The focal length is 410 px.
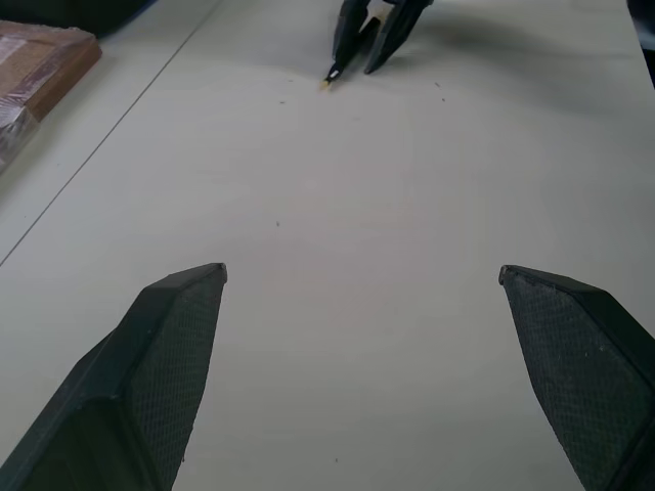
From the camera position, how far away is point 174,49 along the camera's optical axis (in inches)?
13.52

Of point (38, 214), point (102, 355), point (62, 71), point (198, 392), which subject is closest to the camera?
point (102, 355)

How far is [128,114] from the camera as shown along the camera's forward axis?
0.977ft

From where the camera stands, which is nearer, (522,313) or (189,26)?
(522,313)

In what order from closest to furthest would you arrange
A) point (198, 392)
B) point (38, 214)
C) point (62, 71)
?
point (198, 392) < point (38, 214) < point (62, 71)

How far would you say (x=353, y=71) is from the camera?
32.5 centimetres

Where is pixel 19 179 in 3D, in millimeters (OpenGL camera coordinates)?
(-201, 44, -261)

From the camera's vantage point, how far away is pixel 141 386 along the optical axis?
60mm

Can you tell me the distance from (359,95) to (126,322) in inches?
10.99

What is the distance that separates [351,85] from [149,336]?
292 millimetres

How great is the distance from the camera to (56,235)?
0.24 metres

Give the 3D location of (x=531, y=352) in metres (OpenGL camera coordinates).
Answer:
(0.045, -0.023, -0.089)

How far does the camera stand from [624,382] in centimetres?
6.1

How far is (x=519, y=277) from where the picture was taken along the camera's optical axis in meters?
0.10

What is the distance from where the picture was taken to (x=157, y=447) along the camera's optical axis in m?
0.06

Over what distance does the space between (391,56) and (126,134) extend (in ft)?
0.71

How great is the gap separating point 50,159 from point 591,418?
0.32 metres

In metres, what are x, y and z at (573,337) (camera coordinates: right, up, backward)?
(0.045, -0.017, -0.074)

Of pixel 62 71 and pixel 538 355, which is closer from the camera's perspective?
pixel 538 355

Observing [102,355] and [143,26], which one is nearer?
[102,355]

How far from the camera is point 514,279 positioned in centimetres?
9.7

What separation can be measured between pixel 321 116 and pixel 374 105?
41mm
